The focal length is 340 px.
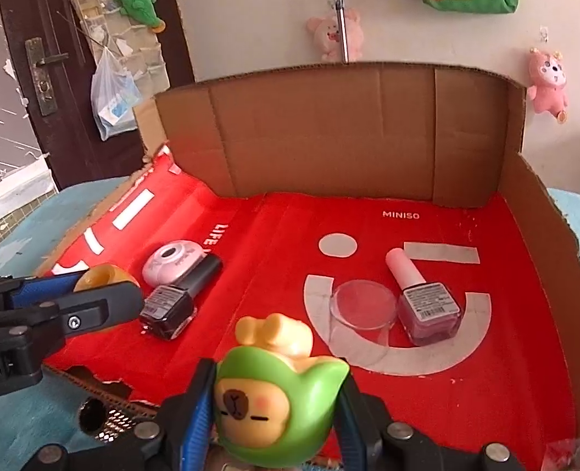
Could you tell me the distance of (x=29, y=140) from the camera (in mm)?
683

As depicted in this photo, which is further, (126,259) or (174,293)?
(126,259)

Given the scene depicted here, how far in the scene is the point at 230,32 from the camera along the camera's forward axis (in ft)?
3.961

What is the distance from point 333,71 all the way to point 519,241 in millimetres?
209

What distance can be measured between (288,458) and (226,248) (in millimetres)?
228

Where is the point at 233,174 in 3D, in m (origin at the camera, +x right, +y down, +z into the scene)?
(-0.061, -0.068, 0.363)

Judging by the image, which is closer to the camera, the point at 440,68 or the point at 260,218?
the point at 440,68

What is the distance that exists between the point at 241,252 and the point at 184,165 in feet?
0.496

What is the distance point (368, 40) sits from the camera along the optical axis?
1.044m

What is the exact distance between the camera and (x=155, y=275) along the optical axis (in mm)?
247

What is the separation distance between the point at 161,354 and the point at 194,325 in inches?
1.25

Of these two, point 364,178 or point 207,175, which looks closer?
point 364,178

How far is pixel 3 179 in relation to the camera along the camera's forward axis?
0.625 m

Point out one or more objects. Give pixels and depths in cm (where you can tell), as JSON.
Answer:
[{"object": "pink nail polish bottle", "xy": [420, 305], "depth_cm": 18.9}, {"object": "clear round lid", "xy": [365, 305]}]

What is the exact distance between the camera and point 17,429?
15.6cm

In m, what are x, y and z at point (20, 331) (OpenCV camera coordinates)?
(-0.084, 0.027, 0.077)

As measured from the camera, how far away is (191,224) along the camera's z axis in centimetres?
33.7

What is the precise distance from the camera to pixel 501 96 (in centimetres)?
23.3
